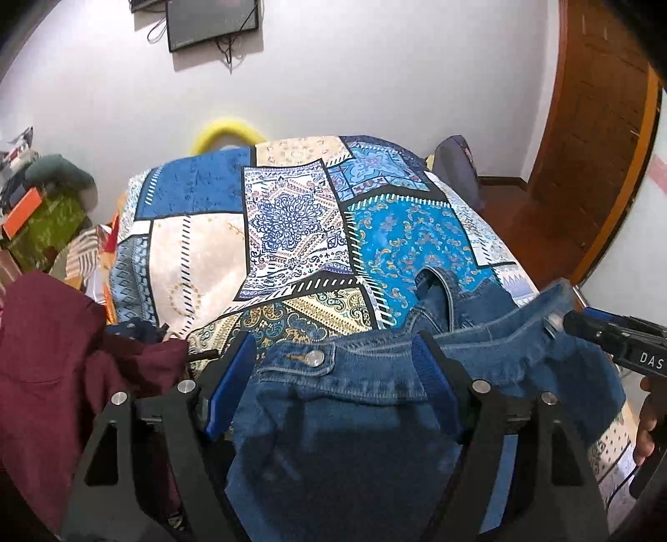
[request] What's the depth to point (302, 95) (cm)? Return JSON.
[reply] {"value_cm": 97.9}
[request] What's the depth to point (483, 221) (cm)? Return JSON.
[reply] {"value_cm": 47.5}
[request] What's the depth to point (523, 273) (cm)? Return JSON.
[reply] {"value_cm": 40.5}
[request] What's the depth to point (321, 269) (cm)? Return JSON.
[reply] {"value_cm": 32.7}
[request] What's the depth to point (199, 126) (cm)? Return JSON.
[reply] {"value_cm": 94.9}
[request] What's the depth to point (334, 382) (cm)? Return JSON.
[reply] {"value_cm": 18.5}
